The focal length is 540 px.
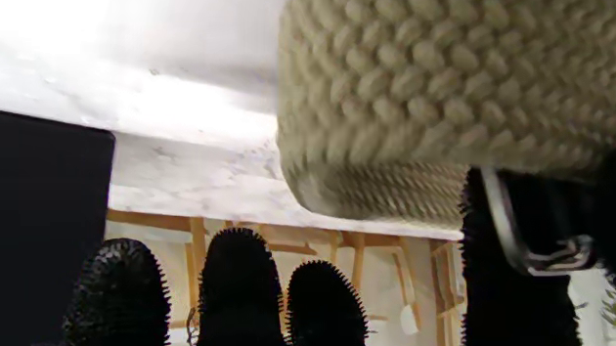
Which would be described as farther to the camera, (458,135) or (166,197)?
(166,197)

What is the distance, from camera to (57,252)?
19.5 centimetres

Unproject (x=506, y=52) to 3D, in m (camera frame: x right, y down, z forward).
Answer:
(0.027, -0.017, 0.071)

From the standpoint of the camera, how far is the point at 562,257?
0.279 feet

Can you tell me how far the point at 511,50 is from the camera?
72mm

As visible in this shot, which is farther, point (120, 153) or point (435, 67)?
point (120, 153)

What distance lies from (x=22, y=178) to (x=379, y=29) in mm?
157

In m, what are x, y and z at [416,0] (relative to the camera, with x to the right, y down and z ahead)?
(0.015, -0.024, 0.073)

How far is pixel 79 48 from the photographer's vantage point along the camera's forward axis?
132 mm

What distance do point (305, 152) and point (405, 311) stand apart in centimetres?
84.5

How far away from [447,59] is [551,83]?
16 mm

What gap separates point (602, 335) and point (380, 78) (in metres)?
1.389

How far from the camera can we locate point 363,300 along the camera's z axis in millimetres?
827

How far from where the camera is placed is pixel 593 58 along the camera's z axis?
75 mm

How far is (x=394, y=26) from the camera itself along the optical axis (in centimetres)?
7.5

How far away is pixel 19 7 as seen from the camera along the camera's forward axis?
0.369 ft

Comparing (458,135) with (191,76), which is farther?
(191,76)

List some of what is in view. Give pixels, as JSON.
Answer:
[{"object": "shiny metal buckle", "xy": [526, 250]}]
